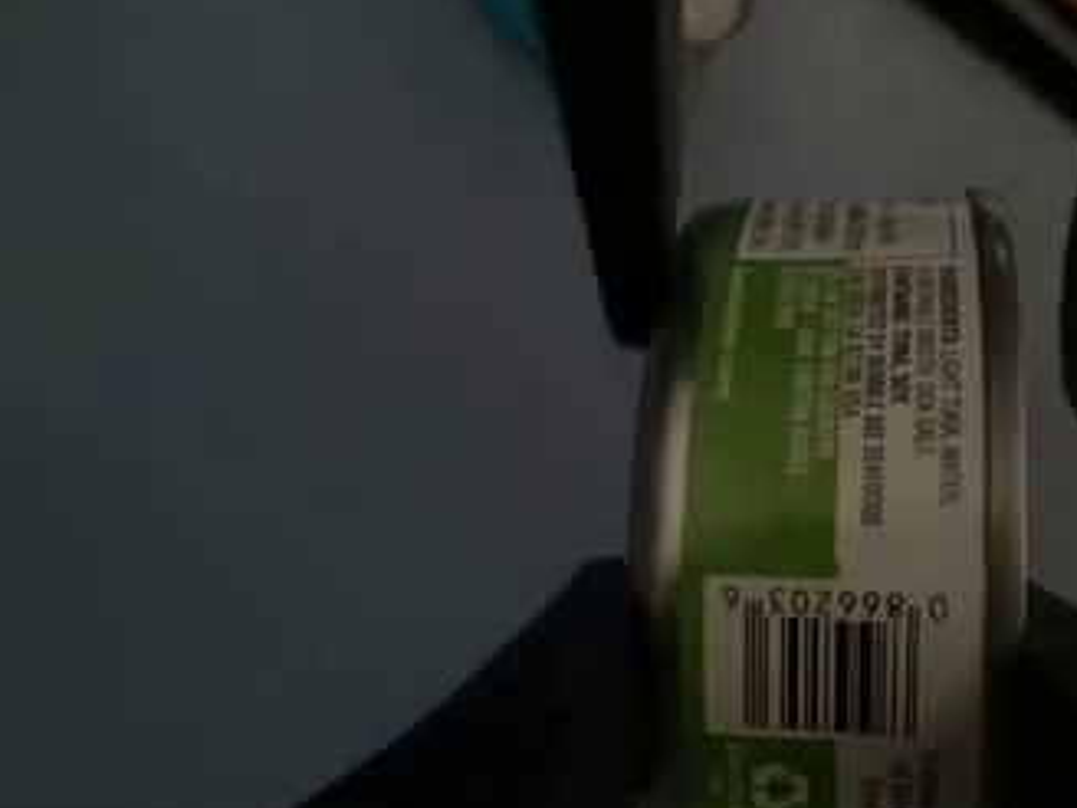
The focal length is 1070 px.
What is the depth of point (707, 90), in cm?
35.0
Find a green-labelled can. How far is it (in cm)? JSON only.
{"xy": [838, 619], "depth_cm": 9.2}
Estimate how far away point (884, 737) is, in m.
0.093
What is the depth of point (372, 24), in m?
0.271
